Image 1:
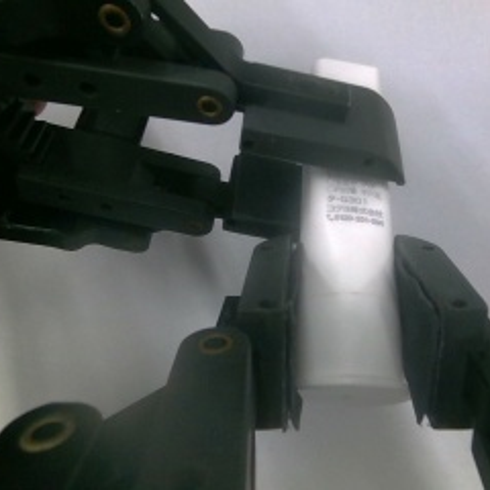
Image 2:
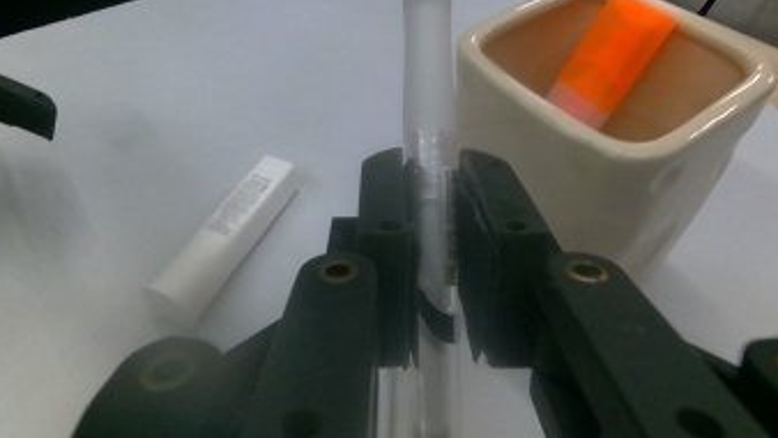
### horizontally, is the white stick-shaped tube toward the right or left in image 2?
left

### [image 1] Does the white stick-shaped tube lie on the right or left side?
right

